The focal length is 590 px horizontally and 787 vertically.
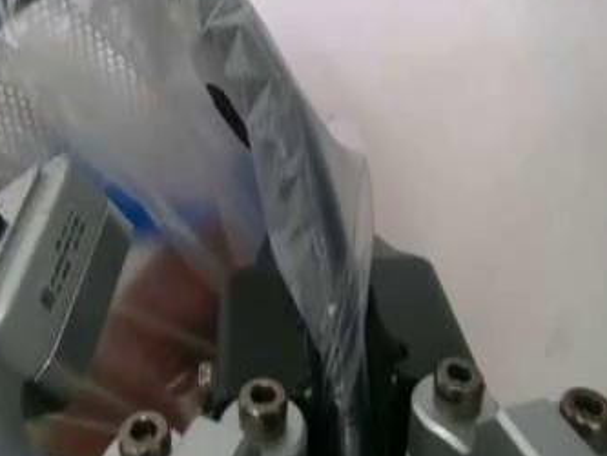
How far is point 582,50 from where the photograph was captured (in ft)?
1.415

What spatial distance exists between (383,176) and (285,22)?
10.5 centimetres

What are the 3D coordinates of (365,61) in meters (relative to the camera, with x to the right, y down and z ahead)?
(0.040, -0.084, 0.410)

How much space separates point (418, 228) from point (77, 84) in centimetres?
30.4

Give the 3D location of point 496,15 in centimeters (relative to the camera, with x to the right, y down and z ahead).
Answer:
(12.9, -10.7, 41.8)

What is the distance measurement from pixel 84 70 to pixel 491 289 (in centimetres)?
35.6

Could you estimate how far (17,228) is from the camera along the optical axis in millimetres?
134

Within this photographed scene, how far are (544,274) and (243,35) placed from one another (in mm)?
395

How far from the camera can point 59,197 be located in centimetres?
13.7

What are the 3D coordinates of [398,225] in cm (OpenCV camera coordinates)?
(6.6, -0.1, 43.5)

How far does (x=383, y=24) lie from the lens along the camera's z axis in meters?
0.407

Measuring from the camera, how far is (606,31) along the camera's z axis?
1.417 feet

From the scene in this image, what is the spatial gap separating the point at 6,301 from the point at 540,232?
40.5 centimetres

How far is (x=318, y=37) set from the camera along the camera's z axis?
0.402m

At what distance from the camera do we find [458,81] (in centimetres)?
42.2

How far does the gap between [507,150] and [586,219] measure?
0.075 meters

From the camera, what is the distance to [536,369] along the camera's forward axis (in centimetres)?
47.2

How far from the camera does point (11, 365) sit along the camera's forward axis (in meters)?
0.125
